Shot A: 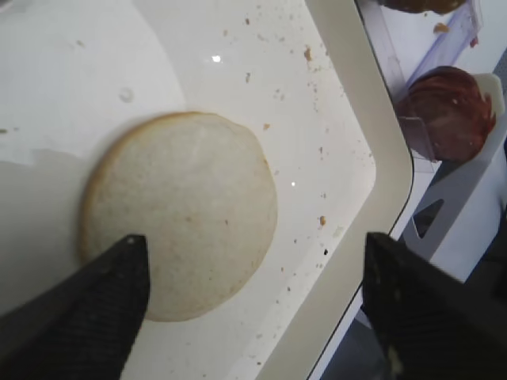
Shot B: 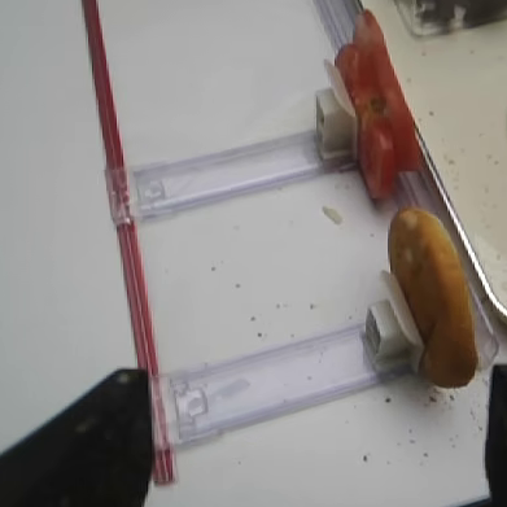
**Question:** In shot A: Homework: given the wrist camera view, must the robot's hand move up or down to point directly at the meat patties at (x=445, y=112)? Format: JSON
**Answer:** {"estimate": "up"}

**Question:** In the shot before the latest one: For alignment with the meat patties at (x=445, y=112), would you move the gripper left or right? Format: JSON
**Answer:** {"estimate": "right"}

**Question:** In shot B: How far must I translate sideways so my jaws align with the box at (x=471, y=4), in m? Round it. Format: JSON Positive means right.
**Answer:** {"right_m": 0.11}

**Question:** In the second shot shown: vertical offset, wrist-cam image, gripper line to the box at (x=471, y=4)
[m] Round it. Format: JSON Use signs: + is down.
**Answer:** {"down_m": -0.08}

